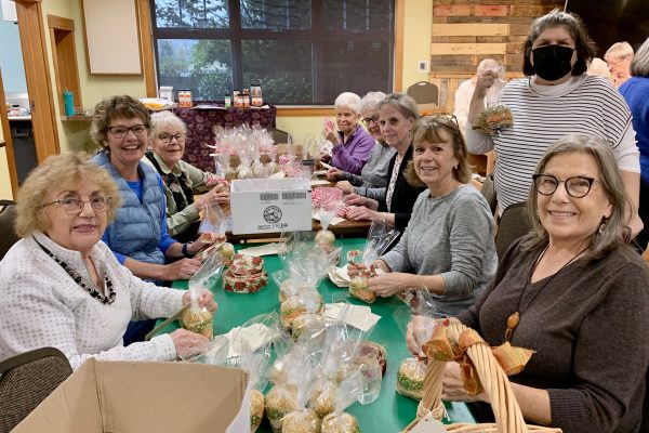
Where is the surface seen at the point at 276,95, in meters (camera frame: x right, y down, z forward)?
(-0.68, -1.72, 6.85)

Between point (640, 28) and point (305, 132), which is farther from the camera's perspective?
point (305, 132)

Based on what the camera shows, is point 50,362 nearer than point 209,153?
Yes

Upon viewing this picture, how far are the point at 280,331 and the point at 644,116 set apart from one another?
2071 mm

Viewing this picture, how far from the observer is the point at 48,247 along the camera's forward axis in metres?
1.38

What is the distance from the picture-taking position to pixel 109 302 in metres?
1.50

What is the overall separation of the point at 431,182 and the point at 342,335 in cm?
93

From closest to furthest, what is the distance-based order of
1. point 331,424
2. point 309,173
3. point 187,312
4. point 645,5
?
point 331,424 → point 187,312 → point 309,173 → point 645,5

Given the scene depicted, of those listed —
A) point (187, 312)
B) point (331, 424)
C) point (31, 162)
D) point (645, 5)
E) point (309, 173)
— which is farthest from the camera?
point (31, 162)

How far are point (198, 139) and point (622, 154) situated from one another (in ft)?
16.1

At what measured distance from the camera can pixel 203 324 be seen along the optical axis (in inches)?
58.2

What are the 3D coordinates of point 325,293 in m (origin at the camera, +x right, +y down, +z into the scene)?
(0.00, 0.29, 1.82)

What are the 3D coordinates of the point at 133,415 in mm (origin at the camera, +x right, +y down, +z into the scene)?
(-402, 417, 1013)

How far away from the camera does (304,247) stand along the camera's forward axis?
203cm

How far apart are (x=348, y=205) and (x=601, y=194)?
1811 millimetres

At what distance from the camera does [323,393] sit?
1.10 m

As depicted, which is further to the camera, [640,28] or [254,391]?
[640,28]

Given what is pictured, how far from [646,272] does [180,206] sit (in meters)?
2.49

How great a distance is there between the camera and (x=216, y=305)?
1.63 metres

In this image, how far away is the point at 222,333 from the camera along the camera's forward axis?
5.04ft

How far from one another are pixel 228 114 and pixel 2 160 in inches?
96.9

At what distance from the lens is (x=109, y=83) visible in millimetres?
6516

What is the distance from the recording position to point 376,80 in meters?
6.91
